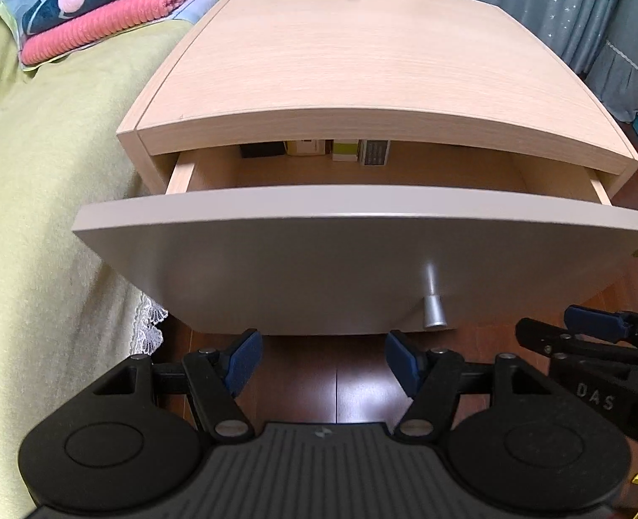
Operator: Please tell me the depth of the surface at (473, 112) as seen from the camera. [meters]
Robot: around 0.152 meters
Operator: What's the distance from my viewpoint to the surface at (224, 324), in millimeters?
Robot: around 238 millimeters
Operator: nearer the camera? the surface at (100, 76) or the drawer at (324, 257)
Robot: the drawer at (324, 257)
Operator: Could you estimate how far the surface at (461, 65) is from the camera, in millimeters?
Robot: around 180 millimeters
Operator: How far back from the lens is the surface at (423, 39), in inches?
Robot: around 7.9 inches
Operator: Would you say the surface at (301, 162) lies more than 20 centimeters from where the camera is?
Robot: yes
